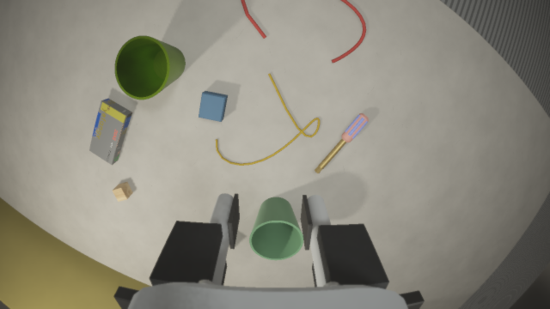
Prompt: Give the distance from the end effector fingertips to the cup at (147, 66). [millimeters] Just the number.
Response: 276

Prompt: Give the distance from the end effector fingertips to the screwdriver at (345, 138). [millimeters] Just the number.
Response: 235

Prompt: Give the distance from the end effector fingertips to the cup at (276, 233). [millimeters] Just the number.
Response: 272

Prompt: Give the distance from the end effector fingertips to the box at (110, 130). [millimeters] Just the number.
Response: 319

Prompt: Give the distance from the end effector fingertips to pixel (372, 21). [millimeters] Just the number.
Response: 294

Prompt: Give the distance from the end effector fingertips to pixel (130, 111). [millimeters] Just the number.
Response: 310

